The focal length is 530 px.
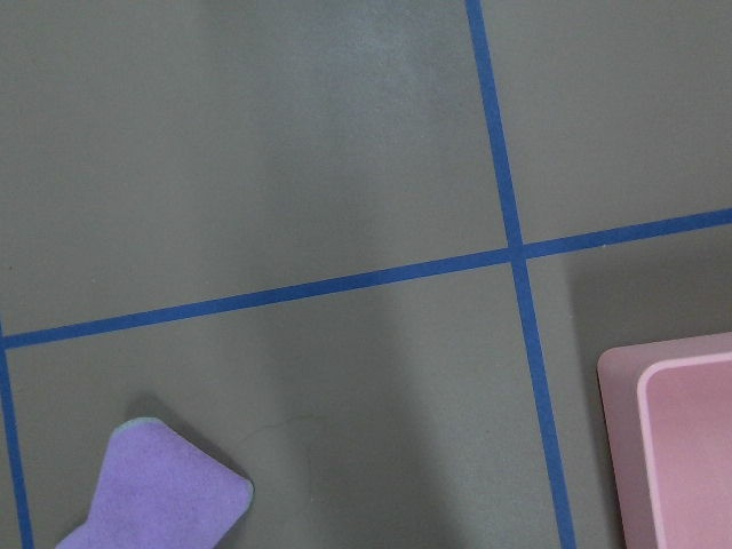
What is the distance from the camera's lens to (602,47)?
0.356m

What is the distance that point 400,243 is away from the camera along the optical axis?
1.224 ft

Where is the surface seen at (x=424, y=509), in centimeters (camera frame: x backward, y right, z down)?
(-37.0, 4.0, 16.6)

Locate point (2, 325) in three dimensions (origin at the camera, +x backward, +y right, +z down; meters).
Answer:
(-0.414, -0.286, 0.041)

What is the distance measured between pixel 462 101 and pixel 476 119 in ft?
0.053

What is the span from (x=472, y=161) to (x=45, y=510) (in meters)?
0.419

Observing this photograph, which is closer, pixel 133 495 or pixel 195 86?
pixel 133 495

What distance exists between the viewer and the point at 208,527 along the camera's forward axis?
1.176ft

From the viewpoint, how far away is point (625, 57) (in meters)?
0.354

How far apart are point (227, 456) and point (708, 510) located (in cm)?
33.0

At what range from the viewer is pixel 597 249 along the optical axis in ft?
1.167

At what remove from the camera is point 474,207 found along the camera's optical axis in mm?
367

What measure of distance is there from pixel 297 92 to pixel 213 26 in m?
0.083

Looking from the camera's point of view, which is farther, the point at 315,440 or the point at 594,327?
the point at 315,440

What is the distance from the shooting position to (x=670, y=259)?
0.350m

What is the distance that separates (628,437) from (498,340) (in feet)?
0.332

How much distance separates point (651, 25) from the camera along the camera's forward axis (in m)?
0.352

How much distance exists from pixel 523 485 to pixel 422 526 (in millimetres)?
76

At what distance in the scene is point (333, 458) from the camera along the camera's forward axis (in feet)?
1.244

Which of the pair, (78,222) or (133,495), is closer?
(133,495)

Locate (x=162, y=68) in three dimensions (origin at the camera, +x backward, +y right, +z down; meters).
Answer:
(-0.397, -0.154, -0.154)
